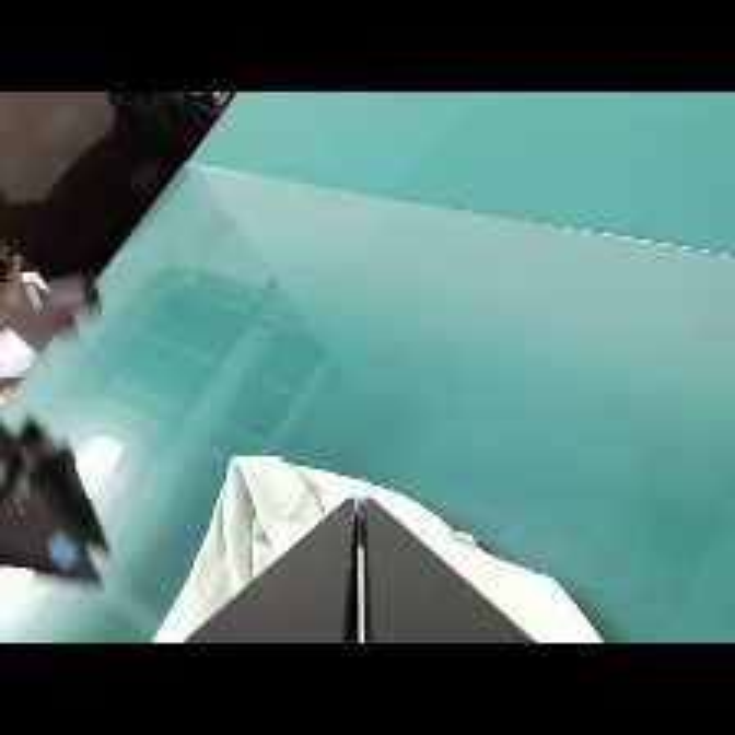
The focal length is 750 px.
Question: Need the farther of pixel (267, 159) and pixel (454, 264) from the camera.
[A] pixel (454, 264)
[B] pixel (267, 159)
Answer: B

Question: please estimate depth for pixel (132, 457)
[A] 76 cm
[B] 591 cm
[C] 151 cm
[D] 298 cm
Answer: A

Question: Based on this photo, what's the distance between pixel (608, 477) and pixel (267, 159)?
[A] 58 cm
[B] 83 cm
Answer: A

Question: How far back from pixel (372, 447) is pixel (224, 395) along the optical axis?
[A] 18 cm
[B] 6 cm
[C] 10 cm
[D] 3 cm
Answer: C

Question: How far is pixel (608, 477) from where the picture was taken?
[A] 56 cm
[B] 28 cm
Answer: A

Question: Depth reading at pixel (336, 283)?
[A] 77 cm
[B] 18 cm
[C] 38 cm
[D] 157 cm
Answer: A

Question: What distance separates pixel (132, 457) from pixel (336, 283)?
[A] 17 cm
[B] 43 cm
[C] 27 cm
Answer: C

